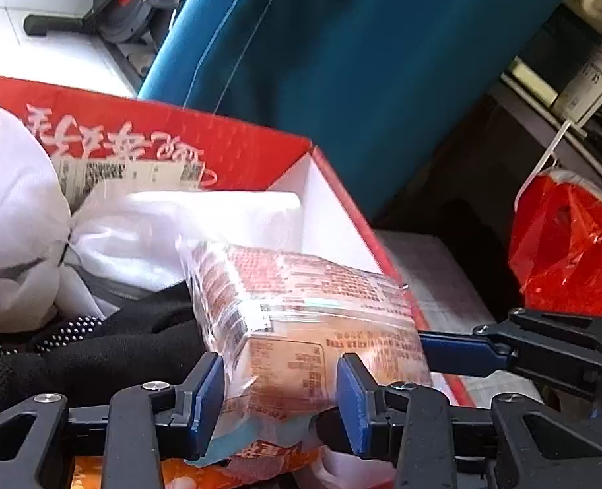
real distance the point at 78,97 to the point at 458,420: 0.235 meters
the point at 562,204 camera depth: 0.378 meters
orange printed snack packet (x, y): 287,311
est. distance the red cardboard box at 169,132 to the point at 64,350: 0.151 meters
red plastic bag pixel: 578,245
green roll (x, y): No green roll in this image
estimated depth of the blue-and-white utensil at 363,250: Not in view
